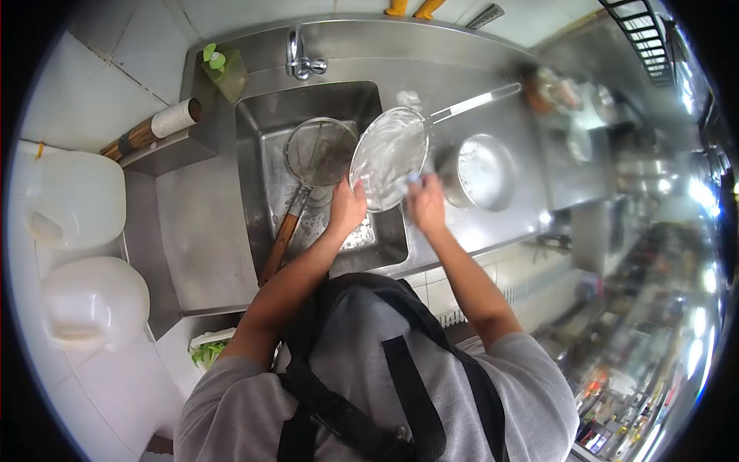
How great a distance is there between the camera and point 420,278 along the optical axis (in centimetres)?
151.0

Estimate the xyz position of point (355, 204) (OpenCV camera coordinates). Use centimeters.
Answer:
(-3.3, -4.1, 40.8)

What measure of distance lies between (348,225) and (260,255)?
11.15 inches

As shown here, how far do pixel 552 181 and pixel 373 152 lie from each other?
0.66 meters

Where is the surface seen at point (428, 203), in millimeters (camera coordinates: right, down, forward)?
(109, -51, 474)

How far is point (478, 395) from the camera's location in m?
0.17

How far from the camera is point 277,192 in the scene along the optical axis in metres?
0.72

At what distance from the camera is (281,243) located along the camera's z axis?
1.761 feet

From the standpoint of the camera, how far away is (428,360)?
0.22 m

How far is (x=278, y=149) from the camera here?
28.25 inches

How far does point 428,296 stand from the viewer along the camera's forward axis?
1.52m

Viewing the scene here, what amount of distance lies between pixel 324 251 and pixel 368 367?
22.6 cm

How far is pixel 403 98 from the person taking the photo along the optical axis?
1.776ft

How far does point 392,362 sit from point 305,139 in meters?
0.70

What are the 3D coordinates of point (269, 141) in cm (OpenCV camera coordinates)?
(-35.2, -29.1, 70.4)

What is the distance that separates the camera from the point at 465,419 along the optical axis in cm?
13.6

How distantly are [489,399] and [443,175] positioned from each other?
1.585ft
